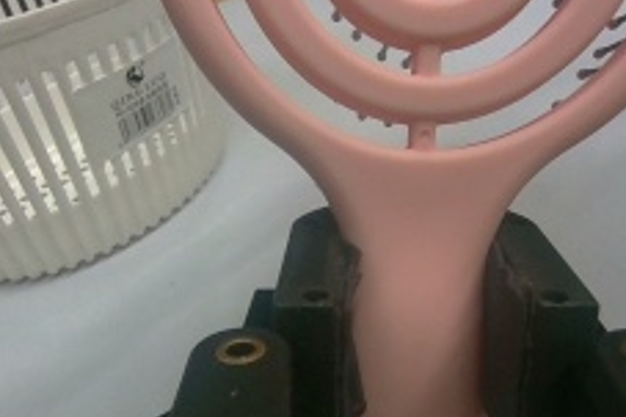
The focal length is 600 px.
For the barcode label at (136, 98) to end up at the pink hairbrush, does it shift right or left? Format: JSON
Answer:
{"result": "right"}
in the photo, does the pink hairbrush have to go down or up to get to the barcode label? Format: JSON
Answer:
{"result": "up"}
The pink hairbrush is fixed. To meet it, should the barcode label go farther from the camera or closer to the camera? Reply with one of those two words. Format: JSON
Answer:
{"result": "closer"}
